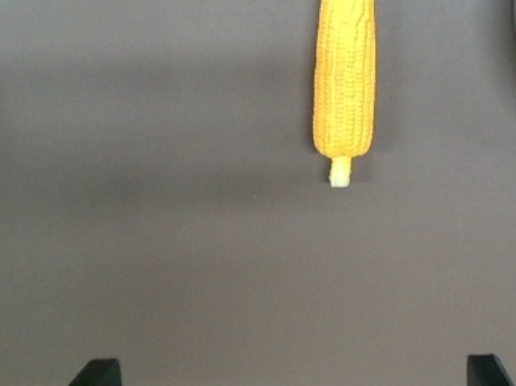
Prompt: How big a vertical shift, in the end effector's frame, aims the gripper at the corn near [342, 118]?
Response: 50 millimeters up.

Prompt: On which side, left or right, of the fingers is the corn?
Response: Right.

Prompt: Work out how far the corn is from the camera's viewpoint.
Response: 479 millimeters.

